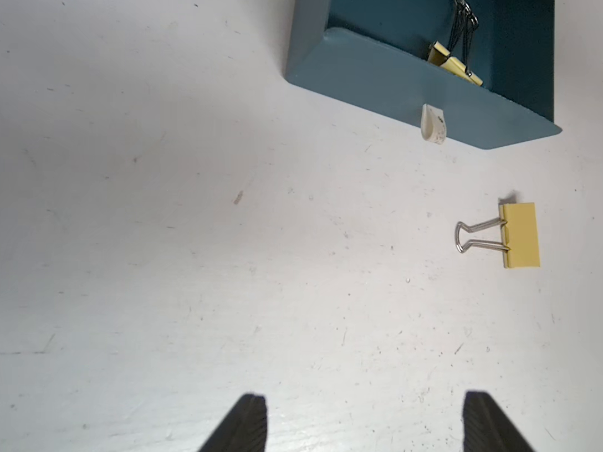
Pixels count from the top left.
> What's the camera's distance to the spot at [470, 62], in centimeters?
~28.6 cm
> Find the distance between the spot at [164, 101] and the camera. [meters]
~0.204 m
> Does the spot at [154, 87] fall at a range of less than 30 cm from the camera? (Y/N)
Y
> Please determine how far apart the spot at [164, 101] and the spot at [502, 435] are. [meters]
~0.199 m
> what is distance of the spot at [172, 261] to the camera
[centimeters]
~20.2 cm
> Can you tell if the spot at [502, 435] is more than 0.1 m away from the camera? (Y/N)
N
